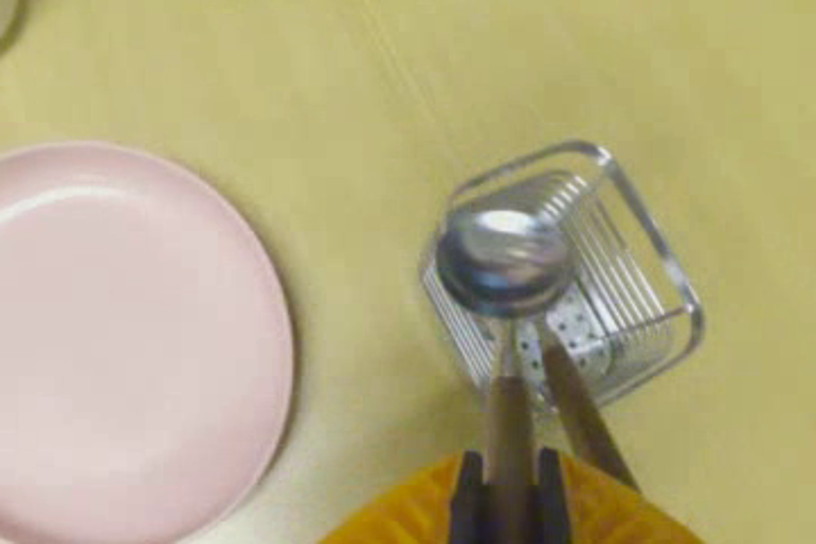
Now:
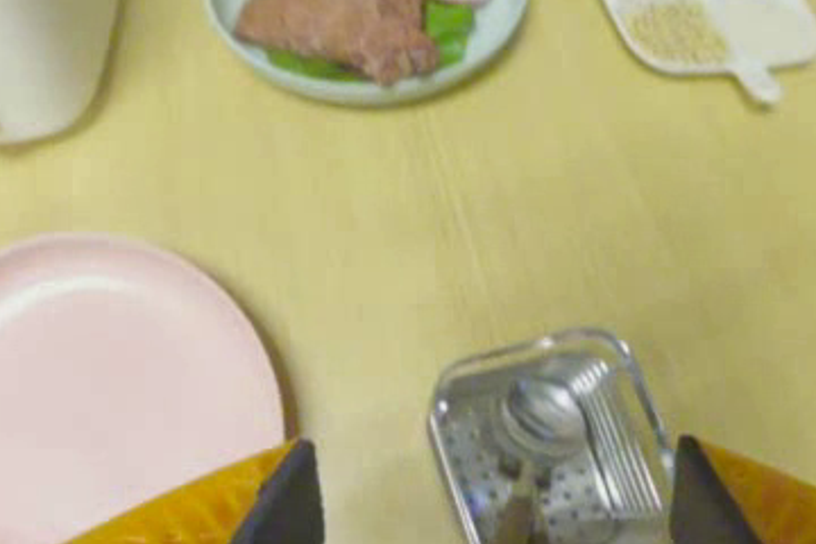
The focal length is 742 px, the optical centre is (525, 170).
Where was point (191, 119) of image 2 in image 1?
[119, 16]
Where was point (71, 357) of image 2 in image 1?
[47, 270]
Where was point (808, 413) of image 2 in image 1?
[760, 225]
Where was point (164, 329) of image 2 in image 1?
[137, 223]
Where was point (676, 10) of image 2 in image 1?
out of view
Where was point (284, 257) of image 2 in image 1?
[240, 133]
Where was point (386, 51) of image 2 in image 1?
out of view
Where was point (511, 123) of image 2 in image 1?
out of view
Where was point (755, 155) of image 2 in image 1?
out of view
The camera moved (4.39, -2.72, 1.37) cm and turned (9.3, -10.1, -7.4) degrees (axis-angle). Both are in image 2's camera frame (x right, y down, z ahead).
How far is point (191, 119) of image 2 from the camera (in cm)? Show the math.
Same point in image 1: (119, 16)
Lens distortion: too large to triangulate
Depth ≈ 39.9 cm
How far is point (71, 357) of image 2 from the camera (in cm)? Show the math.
Same point in image 1: (47, 270)
Lens distortion: too large to triangulate
Depth ≈ 30.2 cm
